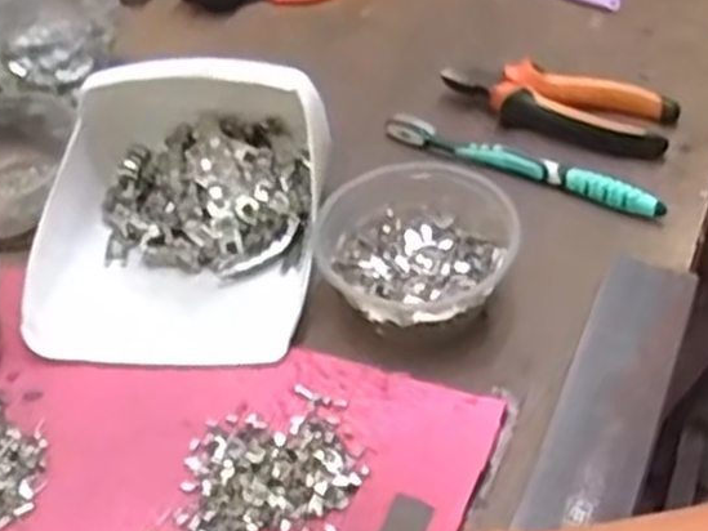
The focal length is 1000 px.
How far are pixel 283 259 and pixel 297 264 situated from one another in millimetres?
11

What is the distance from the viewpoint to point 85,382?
52.4 centimetres

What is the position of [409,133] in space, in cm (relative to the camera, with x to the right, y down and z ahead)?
(3.6, -8.5, 64.4)

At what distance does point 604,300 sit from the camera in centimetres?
53.5

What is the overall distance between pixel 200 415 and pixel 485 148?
24.9 centimetres

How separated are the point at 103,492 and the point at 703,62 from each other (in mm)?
488

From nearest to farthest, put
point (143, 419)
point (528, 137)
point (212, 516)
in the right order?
point (212, 516) → point (143, 419) → point (528, 137)

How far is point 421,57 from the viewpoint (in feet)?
2.500

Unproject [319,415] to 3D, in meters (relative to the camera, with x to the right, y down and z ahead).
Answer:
(-0.017, 0.073, 0.490)

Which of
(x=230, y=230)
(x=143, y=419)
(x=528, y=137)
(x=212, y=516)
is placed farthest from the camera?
(x=528, y=137)

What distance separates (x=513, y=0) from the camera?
2.578 feet

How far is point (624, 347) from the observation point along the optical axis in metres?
0.511

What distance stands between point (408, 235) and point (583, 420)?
0.141 m

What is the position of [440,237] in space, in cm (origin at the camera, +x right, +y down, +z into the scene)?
(4.8, -1.5, 55.5)

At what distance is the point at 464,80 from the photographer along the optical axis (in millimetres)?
660

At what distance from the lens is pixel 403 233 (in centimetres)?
55.9

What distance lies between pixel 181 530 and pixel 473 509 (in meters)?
0.134

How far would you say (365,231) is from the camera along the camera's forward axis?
563 mm

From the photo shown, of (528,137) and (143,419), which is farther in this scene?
(528,137)

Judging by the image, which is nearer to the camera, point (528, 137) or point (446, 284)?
point (446, 284)

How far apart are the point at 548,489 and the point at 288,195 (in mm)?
241

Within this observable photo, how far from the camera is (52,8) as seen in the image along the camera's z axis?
0.687m
